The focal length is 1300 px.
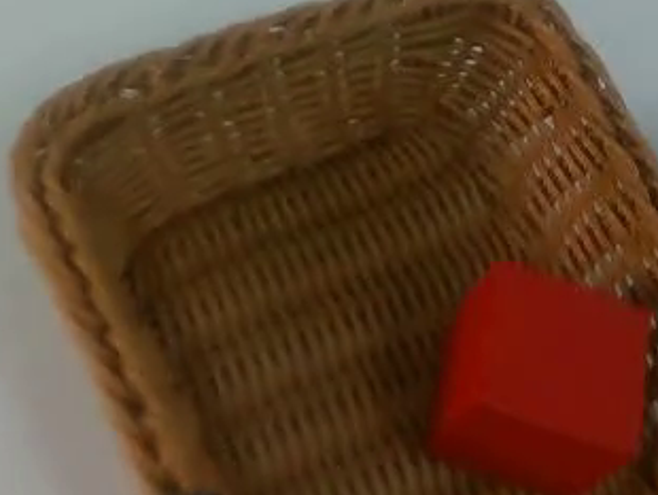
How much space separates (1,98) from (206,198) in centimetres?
8.6

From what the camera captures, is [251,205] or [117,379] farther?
[251,205]

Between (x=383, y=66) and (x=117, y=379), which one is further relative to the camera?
(x=383, y=66)

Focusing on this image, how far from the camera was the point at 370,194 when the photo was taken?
1.501ft

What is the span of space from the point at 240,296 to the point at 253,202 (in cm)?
3.6

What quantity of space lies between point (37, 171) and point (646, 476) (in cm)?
21.7

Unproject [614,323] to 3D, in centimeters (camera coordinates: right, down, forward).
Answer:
(8.4, 2.3, 39.2)

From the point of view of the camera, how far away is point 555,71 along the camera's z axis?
442mm

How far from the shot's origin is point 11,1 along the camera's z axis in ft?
1.56

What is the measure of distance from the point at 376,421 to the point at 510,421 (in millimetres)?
56

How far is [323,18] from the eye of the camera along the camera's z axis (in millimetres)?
421

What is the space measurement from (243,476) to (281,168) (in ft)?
0.36

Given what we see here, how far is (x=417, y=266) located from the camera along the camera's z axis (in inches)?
17.63

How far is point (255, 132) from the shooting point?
43.5cm

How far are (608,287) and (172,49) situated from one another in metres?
0.16

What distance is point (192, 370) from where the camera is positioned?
414mm

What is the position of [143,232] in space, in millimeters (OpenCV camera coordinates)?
(-62, -5, 431)

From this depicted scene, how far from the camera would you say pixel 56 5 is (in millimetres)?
480

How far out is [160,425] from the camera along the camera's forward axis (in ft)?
1.16

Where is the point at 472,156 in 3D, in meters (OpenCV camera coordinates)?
(0.051, -0.033, 0.469)

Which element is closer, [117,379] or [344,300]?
[117,379]
